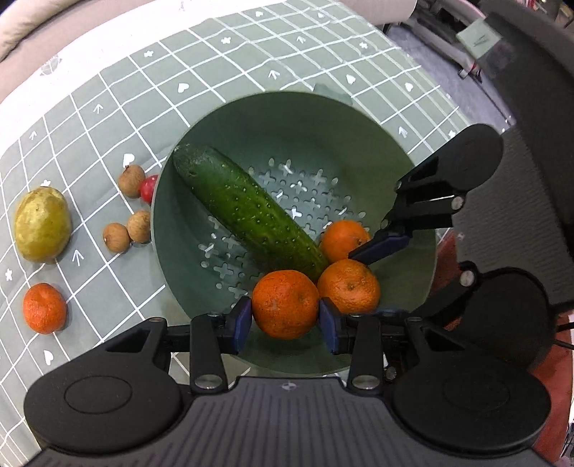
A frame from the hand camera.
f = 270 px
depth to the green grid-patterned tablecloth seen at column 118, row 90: 23.8 cm
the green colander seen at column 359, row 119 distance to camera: 19.6 cm
